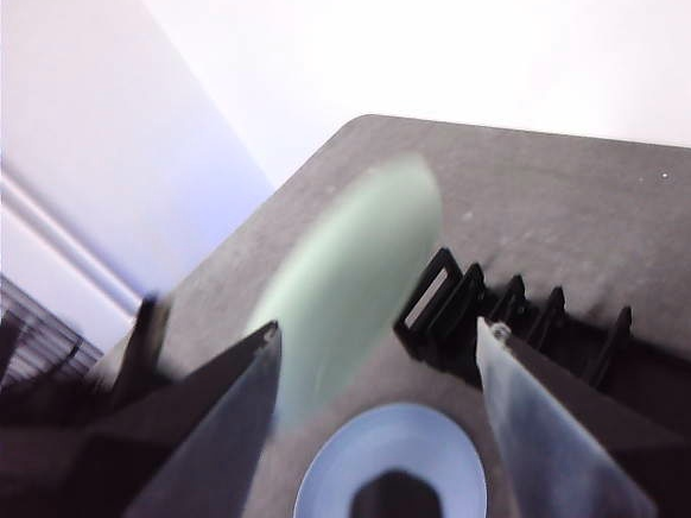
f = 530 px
Question: How deep is the round pale green plate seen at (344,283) relative to the fingertips, in the gripper's pointing direction?
Answer: Around 182 millimetres

Question: Is the tool tip left of the round pale green plate? Write 1 for yes and 0 for no.
Answer: 0

